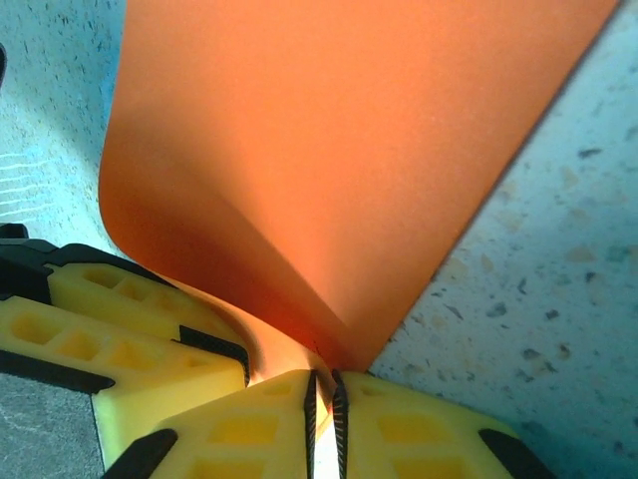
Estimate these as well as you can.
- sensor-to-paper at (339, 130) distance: 7.2 cm
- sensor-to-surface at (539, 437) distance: 6.3 cm
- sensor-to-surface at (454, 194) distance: 6.1 cm
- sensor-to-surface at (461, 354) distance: 6.8 cm
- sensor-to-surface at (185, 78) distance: 9.7 cm
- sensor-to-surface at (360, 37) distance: 6.3 cm
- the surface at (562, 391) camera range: 5.8 cm
